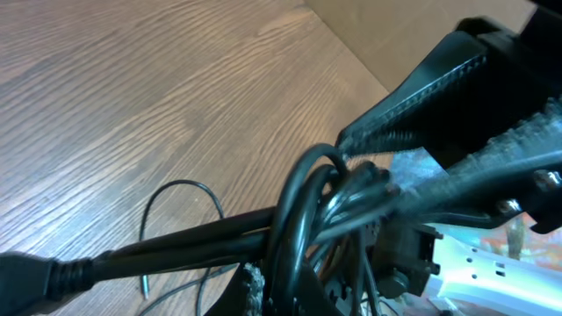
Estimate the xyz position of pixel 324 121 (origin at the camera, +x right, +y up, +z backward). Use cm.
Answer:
(9.1, 7.9, -61.0)

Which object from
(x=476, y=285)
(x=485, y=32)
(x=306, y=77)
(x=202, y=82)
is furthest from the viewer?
(x=306, y=77)

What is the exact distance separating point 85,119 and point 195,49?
8.74 inches

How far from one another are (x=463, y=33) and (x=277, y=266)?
0.137m

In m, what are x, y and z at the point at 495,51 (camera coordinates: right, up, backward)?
(0.096, 0.048, -0.127)

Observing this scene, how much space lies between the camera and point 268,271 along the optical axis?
7.4 cm

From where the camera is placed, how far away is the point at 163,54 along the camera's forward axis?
458mm

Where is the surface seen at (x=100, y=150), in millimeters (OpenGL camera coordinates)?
(-225, 10, -351)

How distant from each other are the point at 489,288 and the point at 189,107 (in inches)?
17.72

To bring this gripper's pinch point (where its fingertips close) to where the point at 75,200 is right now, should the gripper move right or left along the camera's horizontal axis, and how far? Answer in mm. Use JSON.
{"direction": "left", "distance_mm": 230}

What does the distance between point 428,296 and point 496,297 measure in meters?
0.067

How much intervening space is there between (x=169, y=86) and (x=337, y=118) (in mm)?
359

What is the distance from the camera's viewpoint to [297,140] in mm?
544

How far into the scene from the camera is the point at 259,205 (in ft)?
1.454

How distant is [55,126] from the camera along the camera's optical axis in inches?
13.20

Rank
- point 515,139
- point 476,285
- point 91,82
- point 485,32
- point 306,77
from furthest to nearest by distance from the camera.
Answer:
point 306,77, point 91,82, point 476,285, point 485,32, point 515,139

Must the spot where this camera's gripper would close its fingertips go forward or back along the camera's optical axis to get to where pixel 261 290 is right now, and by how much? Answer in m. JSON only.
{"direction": "back", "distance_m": 0.030}

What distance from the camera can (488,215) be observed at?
0.133 metres

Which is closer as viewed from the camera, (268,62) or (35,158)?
(35,158)

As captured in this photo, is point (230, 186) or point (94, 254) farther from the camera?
point (230, 186)

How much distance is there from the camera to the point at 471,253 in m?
0.328

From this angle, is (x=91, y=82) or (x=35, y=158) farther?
(x=91, y=82)

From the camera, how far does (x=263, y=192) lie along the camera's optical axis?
1.497 ft

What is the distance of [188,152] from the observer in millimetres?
414

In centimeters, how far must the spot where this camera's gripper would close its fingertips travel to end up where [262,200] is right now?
35.6

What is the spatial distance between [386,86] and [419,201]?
0.781m

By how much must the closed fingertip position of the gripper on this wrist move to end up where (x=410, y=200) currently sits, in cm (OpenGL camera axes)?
(4.8, 1.8, -0.9)
